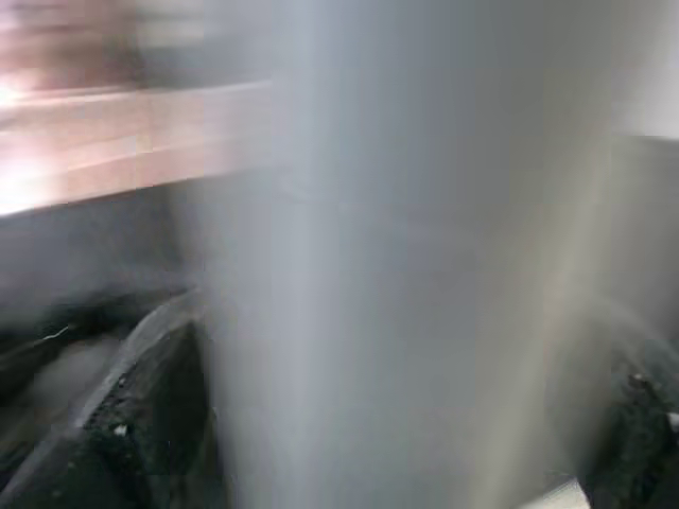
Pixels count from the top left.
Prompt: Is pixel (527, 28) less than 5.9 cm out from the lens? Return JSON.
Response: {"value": false}

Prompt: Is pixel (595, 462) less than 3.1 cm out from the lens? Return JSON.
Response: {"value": false}

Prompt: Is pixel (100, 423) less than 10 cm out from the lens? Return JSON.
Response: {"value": true}

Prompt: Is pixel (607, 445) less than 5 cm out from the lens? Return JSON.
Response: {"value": false}

